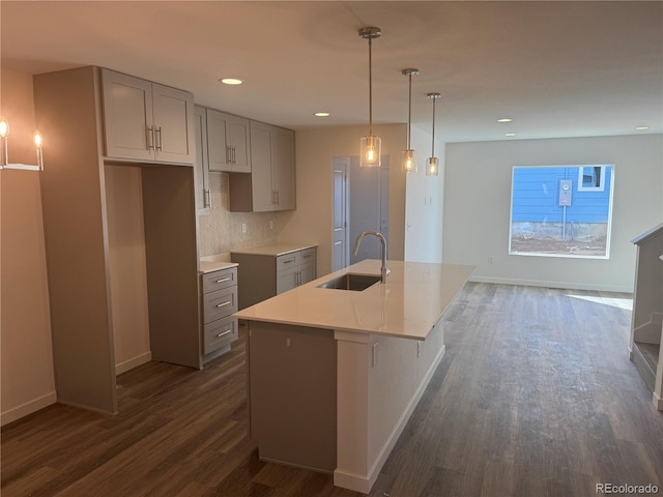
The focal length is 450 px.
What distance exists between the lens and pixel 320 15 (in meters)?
2.09

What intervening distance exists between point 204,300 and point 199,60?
2.03 m

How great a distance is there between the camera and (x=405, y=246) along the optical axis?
5.51 metres

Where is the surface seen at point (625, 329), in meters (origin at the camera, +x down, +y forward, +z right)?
(0.91, 5.09, 3.29)

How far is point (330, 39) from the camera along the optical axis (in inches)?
95.3

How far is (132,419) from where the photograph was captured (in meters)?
3.11

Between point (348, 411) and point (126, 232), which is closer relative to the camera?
point (348, 411)

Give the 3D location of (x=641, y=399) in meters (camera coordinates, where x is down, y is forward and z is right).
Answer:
(1.13, 3.41, 2.33)

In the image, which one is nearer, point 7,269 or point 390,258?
point 7,269

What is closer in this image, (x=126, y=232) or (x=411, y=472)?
(x=411, y=472)

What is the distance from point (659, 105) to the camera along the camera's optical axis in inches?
167

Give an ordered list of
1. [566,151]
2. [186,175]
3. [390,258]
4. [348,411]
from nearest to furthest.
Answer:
[348,411]
[186,175]
[390,258]
[566,151]

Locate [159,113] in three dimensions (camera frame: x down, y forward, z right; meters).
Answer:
(-1.00, 3.36, -1.27)

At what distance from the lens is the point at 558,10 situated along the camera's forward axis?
2043mm

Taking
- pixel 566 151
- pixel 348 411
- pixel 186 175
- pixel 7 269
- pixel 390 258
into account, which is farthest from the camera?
pixel 566 151

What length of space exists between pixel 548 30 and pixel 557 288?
5.86 m

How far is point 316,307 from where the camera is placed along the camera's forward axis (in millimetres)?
2623

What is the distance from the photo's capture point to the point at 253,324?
2.54m

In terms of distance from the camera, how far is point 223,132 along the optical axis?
4508 mm

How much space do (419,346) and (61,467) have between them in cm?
236

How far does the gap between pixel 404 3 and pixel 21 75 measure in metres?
2.61

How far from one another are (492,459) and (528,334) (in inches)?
103

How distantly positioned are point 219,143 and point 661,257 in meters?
3.96
